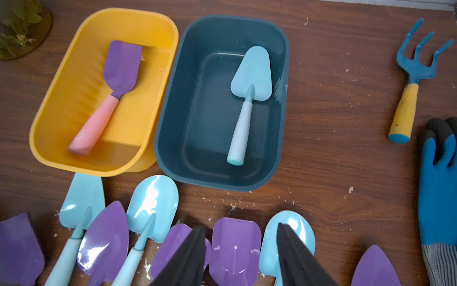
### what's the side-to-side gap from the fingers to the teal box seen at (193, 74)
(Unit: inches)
left: 3.2 in

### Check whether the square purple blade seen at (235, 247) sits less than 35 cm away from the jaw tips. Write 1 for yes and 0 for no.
1

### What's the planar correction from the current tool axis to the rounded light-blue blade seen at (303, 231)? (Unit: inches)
right: 3.6 in; down: 4.7 in

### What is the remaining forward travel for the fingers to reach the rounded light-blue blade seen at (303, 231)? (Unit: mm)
around 92 mm

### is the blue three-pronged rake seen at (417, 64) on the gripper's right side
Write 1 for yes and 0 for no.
1

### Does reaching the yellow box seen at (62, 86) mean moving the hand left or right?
left

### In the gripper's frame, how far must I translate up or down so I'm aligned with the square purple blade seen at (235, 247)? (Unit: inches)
down: 5.4 in

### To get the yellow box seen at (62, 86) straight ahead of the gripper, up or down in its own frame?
up

